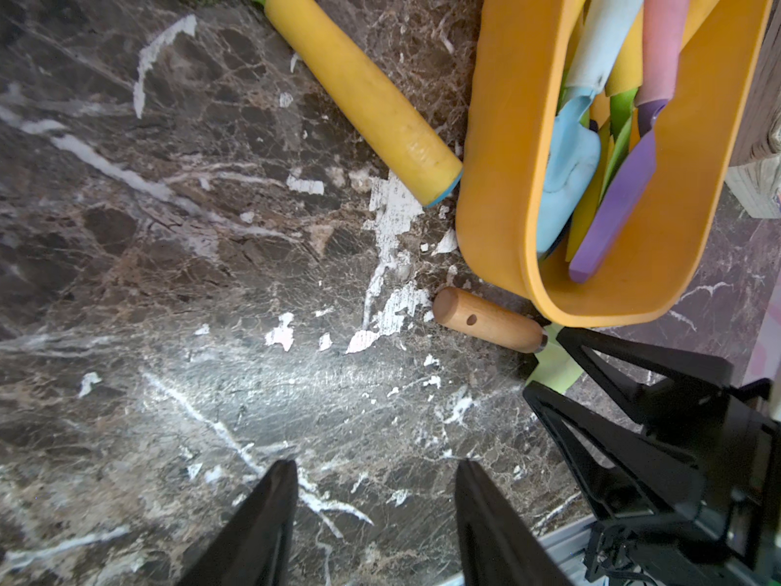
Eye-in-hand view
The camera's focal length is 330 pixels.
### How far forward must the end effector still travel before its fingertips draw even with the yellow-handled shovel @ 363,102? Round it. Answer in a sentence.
To be level with the yellow-handled shovel @ 363,102, the gripper must still advance 9 cm.

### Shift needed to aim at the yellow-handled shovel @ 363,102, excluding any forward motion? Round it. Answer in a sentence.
Relative to where the gripper currently aims, the yellow-handled shovel @ 363,102 lies 0 cm to the left and 9 cm up.

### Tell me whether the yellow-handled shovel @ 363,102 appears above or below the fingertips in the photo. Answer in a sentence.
The yellow-handled shovel @ 363,102 appears above the fingertips in the photo.

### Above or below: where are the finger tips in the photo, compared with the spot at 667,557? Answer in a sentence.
In the photo, the finger tips are above the spot at 667,557.

